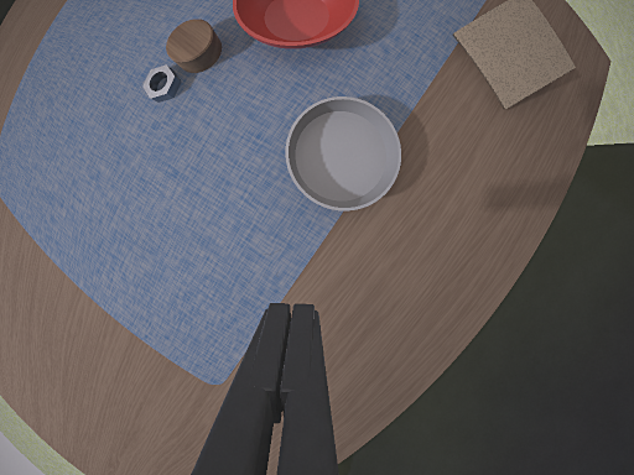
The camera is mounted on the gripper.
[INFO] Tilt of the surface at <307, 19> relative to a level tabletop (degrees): 0
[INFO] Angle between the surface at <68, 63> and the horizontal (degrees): 0
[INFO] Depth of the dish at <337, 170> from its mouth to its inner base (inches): 0.7
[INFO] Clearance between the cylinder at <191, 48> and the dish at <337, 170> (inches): 3.4
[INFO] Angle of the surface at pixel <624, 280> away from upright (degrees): 0
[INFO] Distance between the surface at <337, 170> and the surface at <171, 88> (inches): 5.6
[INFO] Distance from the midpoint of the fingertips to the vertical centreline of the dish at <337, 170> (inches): 2.9
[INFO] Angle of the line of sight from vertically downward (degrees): 10
